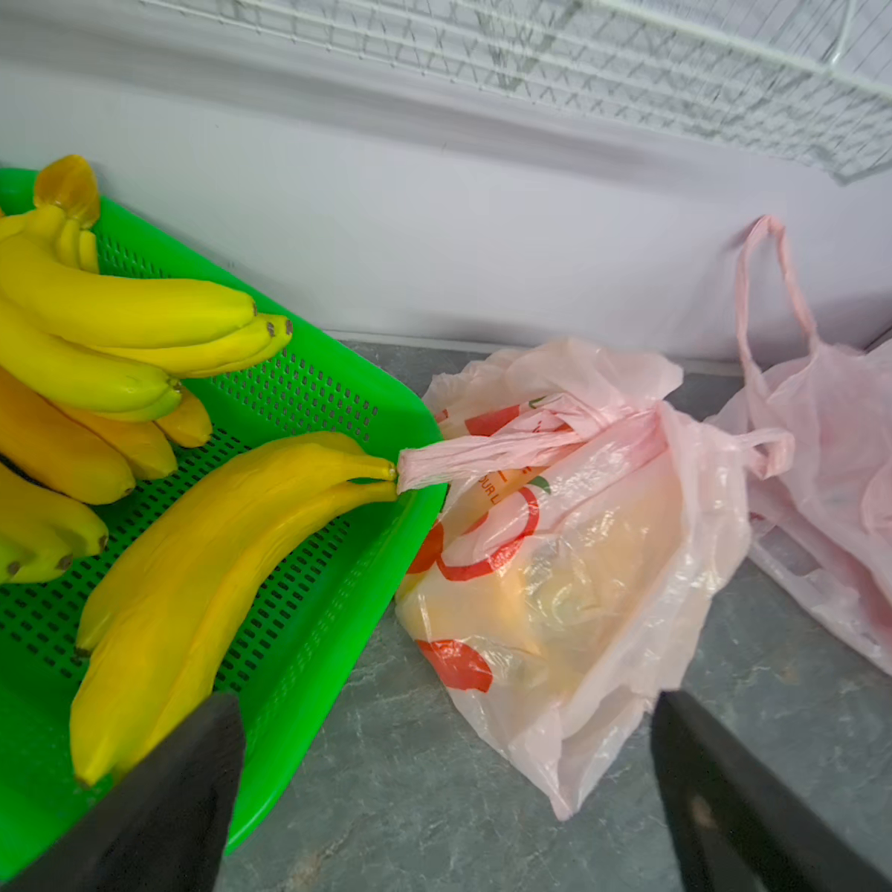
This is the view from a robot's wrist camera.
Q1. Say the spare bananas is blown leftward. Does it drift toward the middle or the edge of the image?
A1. the edge

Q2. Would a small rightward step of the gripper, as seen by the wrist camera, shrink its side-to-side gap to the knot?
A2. yes

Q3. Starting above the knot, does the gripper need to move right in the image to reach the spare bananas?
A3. no

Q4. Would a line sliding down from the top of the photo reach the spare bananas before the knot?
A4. no

